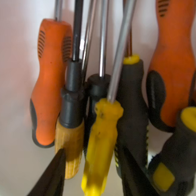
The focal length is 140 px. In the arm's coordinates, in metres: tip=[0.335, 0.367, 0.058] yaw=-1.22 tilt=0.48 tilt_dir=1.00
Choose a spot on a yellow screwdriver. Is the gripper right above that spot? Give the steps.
Yellow screwdriver: at (104, 125)
Where the gripper would land: (97, 156)
Error right in the picture ≈ 0.007 m
Error up in the picture ≈ 0.026 m
Picture right, in the arm's axes = (cos(yaw), sin(yaw)) = (cos(-1.22), sin(-1.22)) = (0.344, -0.939)
Picture up, in the arm's axes = (-sin(yaw), cos(yaw)) = (0.939, 0.344)
Move = error right * picture right + error up * picture up = 0.007 * (0.344, -0.939) + 0.026 * (0.939, 0.344) = (0.027, 0.002) m
Target = tip + move = (0.335, 0.367) + (0.027, 0.002) = (0.362, 0.369) m
Distance to move = sqrt(0.027^2 + 0.002^2) = 0.027 m
Lined up (within 0.02 m)? 0.027 >= 0.02, so no
